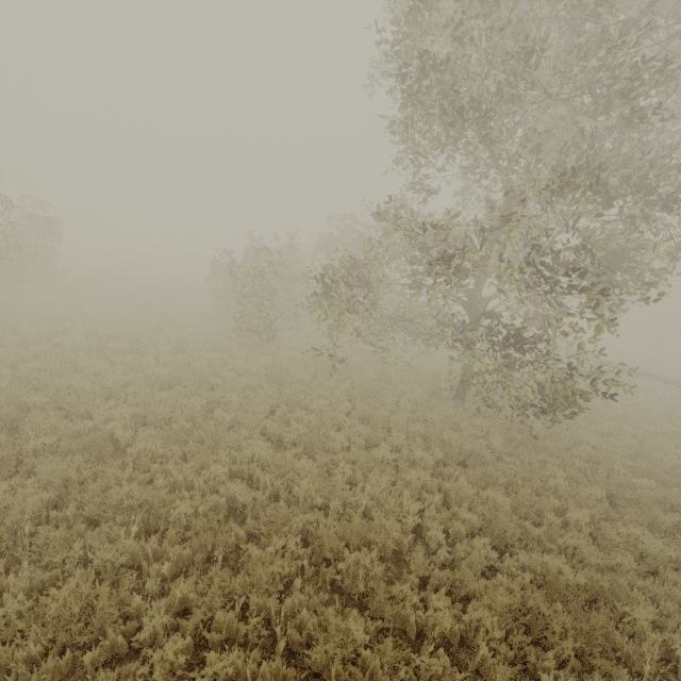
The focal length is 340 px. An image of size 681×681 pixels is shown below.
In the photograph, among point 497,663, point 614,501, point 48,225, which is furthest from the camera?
point 48,225

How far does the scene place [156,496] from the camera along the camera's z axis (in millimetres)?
5559

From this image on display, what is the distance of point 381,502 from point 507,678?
10.2 feet

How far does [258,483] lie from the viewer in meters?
7.11

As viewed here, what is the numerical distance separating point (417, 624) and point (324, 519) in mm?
1940

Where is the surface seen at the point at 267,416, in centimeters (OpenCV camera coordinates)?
(-216, 225, 1009)

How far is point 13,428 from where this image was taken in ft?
24.7

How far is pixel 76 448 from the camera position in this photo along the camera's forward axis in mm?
6492

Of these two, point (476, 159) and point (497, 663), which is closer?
point (497, 663)

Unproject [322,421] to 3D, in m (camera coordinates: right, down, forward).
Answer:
(-0.50, 2.34, 9.79)

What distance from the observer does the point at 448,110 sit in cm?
637

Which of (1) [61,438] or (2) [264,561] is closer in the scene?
(2) [264,561]

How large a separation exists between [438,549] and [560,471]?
4918 millimetres

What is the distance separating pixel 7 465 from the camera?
619 centimetres

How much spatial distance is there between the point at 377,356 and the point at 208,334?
848 centimetres

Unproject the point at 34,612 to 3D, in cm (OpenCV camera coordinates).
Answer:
(-363, 323, 404)

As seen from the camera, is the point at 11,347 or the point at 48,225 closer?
the point at 11,347

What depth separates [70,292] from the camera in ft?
64.5

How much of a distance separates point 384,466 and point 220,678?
5197 millimetres

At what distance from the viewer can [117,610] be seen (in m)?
4.08

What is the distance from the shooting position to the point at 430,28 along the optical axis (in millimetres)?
6898

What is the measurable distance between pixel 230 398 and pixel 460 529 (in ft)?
21.7

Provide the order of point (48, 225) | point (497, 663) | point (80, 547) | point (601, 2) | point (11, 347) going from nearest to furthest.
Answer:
point (497, 663), point (80, 547), point (601, 2), point (11, 347), point (48, 225)
